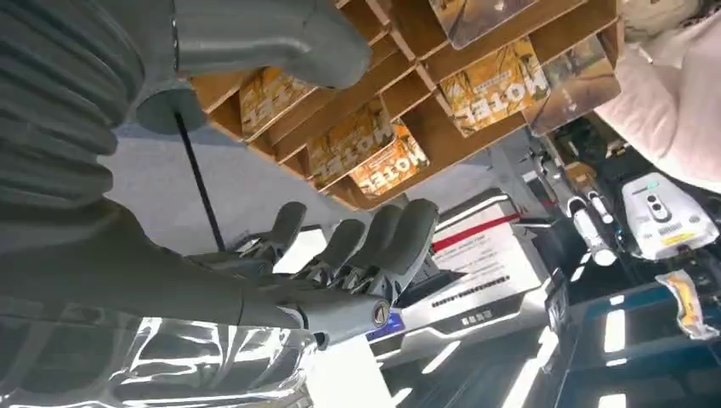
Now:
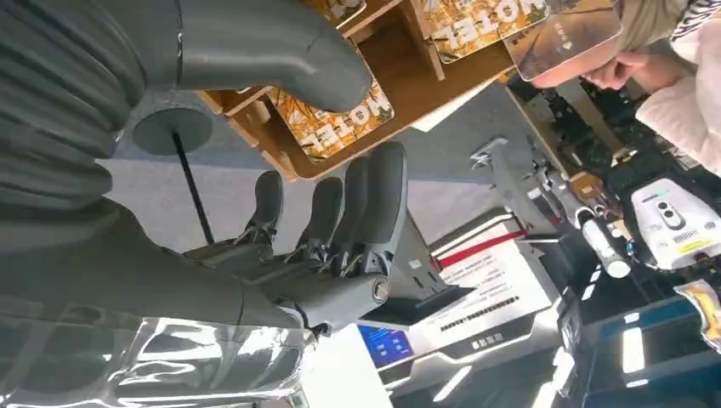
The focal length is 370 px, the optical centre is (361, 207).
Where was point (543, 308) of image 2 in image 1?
[533, 287]
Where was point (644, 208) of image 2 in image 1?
[633, 200]
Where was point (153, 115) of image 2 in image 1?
[156, 95]
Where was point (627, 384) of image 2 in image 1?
[607, 363]
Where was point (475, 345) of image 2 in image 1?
[465, 321]
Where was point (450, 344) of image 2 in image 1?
[440, 320]
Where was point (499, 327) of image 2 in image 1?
[489, 305]
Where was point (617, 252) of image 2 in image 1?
[605, 240]
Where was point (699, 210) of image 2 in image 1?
[685, 204]
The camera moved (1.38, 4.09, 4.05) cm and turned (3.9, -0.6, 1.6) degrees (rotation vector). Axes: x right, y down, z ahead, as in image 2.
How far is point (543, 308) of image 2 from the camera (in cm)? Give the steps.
Same point in image 1: (533, 287)
Lens distortion: small
Corrected for the turn = (533, 287) rotated by (-3.9, 0.6, -1.6) degrees = (543, 309)
Shift in y = 309 - 308 = 1 px, too small to triangulate
Estimated depth: about 615.0 cm
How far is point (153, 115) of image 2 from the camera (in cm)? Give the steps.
Same point in image 1: (156, 95)
Lens distortion: small
Corrected for the turn = (156, 95) rotated by (-3.9, 0.6, -1.6) degrees = (162, 128)
Shift in y = 128 - 115 = 13 px
Pixels from centre = 128 - 207 = -79 px
Depth = (focal length * move down - pixels from centre * move ahead) / shift = (370 * 4.09 - (-79) * 4.05) / 13 = (1513.3 - (-319.95)) / 13 = 1833.25 / 13 = 141.0 cm
